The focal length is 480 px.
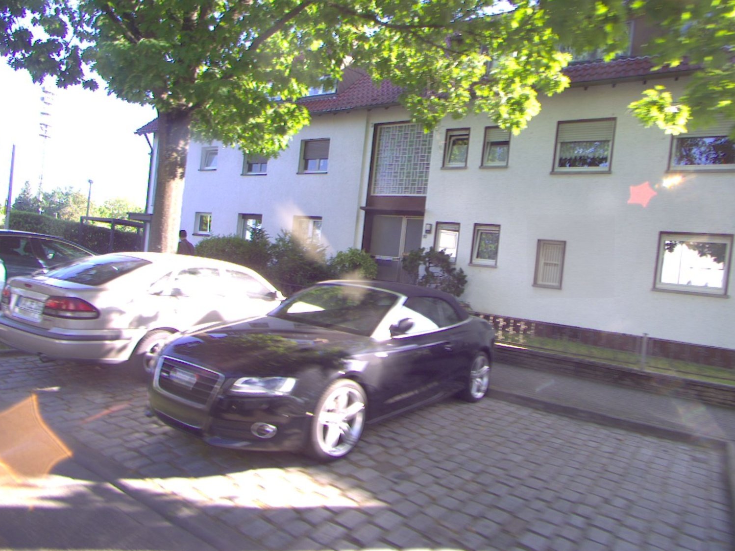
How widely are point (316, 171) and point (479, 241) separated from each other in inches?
279

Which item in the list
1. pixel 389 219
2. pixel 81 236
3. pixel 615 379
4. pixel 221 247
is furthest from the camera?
pixel 81 236

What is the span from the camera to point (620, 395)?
263 inches

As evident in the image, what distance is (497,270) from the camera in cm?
1381

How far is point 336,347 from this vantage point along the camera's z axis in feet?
13.1

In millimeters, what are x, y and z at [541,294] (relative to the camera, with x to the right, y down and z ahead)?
(4803, 502, 12981)

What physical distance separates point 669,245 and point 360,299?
9.50 m

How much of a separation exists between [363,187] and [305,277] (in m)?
4.37

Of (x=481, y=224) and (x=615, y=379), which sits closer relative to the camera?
(x=615, y=379)

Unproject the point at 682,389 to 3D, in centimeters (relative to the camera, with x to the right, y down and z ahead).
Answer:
(472, 163, 680)

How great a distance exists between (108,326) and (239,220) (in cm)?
1579

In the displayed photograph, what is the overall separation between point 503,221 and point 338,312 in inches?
396

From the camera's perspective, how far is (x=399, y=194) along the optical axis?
1621 centimetres

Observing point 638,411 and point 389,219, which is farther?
point 389,219

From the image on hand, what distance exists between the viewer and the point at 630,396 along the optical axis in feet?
21.5

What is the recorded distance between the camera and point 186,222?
22515 millimetres

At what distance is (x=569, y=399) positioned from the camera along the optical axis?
6178 mm

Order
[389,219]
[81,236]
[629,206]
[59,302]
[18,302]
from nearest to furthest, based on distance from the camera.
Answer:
[59,302] < [18,302] < [629,206] < [389,219] < [81,236]

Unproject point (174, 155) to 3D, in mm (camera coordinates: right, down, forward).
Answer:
(-3429, -2060, 9068)

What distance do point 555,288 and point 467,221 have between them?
3.29 meters

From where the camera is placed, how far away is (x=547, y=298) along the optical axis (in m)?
12.9

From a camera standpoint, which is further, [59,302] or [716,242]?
[716,242]

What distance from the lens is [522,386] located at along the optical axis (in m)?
6.76
